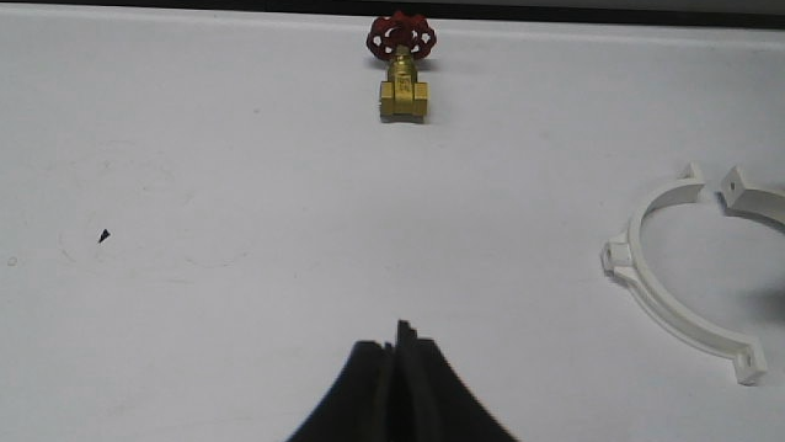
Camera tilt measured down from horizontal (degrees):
53 deg
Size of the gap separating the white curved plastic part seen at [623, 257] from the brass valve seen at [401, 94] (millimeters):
157mm
